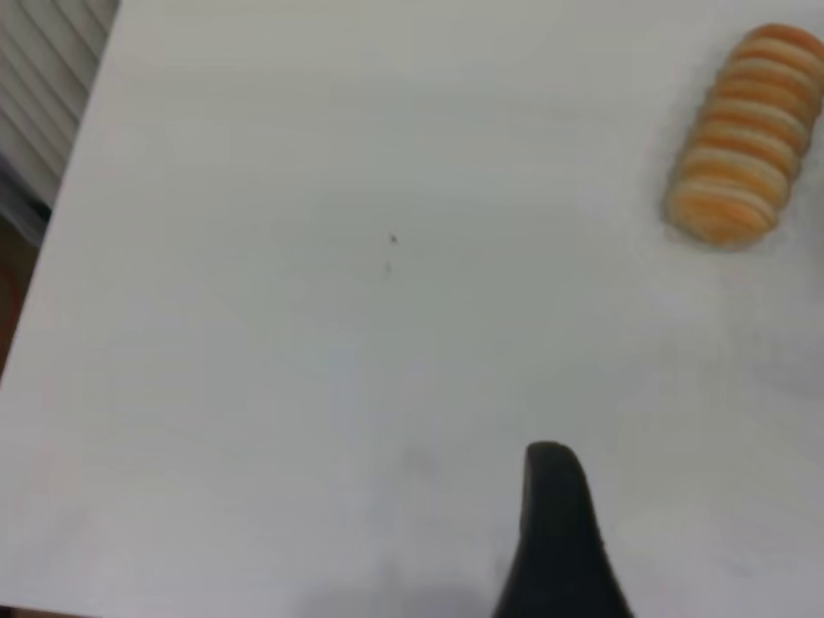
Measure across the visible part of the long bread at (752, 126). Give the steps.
True size ≈ 14.5 cm
Opposite edges: (707, 244), (792, 27)
Apparent size = √((792 − 707)² + (244 − 27)²) = 233 px
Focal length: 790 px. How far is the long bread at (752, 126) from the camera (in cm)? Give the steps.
Distance from the camera = focal length × true size ÷ apparent size = 790 × 14.5 ÷ 233 = 49.2 cm
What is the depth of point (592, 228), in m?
0.478
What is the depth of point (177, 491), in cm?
43.9
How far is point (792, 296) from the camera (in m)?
0.455
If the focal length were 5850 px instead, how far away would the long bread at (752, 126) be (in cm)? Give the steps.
Distance from the camera = focal length × true size ÷ apparent size = 5850 × 14.5 ÷ 233 = 364.1 cm
